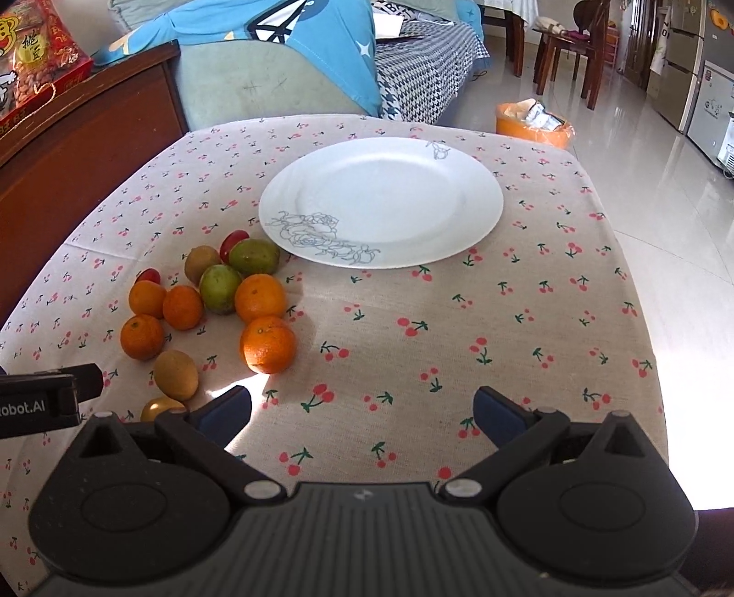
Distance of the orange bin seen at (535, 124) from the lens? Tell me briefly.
Somewhere near 60.3 cm.
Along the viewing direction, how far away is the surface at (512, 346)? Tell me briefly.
Estimated at 18.3 cm.
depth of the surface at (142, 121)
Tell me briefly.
37.3 cm.
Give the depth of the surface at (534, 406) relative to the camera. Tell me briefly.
Roughly 15.9 cm.
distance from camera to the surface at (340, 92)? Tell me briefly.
The surface at (340, 92) sits about 37.4 cm away.
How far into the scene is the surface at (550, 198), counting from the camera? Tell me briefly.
Estimated at 27.4 cm.
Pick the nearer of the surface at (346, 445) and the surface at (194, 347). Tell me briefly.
Should be the surface at (346, 445).
